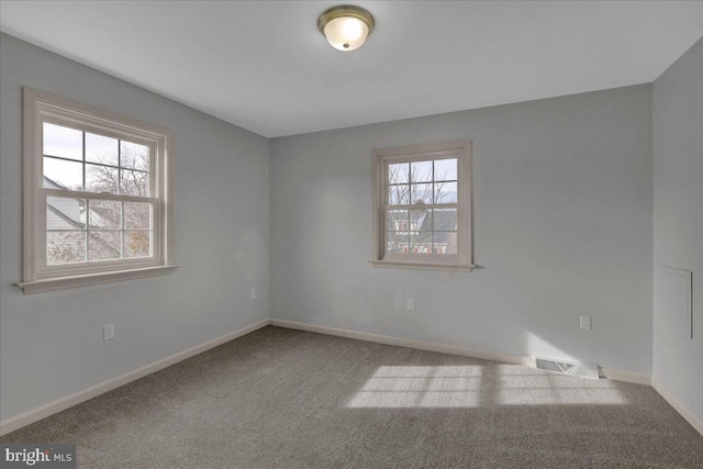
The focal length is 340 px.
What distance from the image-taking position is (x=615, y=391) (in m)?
2.65

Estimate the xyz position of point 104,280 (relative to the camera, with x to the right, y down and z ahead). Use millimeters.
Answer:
(-1917, 359, 2633)

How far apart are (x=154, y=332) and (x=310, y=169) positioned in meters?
2.41

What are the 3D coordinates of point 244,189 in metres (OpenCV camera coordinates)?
(-1.29, -0.54, 4.07)

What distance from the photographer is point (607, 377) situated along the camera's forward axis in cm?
289

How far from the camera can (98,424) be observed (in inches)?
87.1

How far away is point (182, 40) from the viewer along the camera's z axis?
2152 mm

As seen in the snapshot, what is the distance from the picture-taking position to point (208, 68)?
2541mm

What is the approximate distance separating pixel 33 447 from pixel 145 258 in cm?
147

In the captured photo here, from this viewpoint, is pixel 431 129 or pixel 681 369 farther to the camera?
pixel 431 129

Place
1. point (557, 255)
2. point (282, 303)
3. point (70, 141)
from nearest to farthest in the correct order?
point (70, 141), point (557, 255), point (282, 303)

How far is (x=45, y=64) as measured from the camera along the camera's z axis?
7.52 feet

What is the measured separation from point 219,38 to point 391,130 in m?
2.06

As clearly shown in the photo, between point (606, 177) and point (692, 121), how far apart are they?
0.70 meters

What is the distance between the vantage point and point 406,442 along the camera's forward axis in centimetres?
205

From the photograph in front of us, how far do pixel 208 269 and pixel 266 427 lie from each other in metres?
1.92

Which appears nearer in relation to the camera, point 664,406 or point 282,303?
point 664,406

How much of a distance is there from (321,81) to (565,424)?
3040 mm

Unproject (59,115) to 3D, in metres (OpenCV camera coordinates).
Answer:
(-2.08, -0.85, 2.42)

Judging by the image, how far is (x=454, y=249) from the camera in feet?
11.7

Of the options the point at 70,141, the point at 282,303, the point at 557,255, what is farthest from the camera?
the point at 282,303

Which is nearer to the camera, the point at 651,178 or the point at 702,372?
the point at 702,372

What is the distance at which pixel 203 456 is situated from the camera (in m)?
1.92
